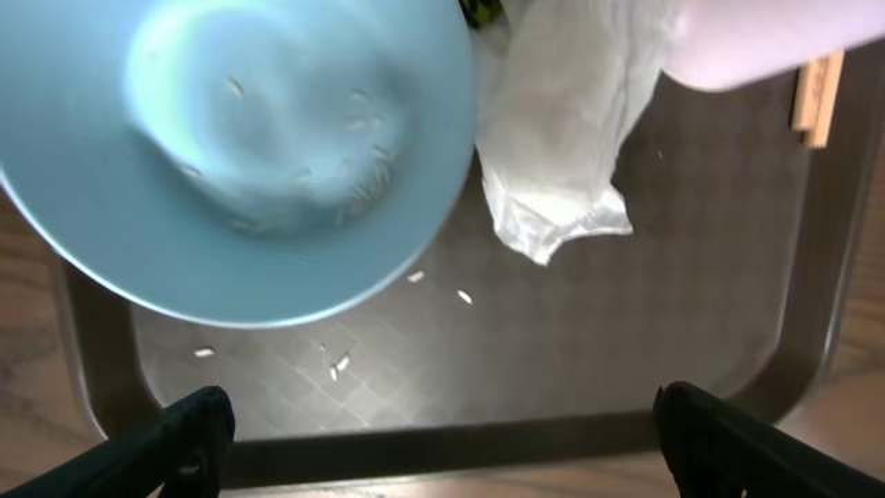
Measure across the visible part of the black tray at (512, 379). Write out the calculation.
True size ≈ 31.4 cm
Opposite edges: (80, 392), (856, 219)
Apparent size = sqrt((856 - 80)^2 + (392 - 219)^2) = 795 px
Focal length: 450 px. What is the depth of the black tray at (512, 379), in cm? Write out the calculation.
Depth = focal length * true size / apparent size = 450 * 31.4 / 795 = 17.8 cm
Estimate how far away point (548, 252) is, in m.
0.171
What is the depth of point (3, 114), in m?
0.108
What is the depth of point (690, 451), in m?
0.084
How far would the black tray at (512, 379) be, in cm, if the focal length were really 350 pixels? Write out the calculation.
Depth = focal length * true size / apparent size = 350 * 31.4 / 795 = 13.8 cm
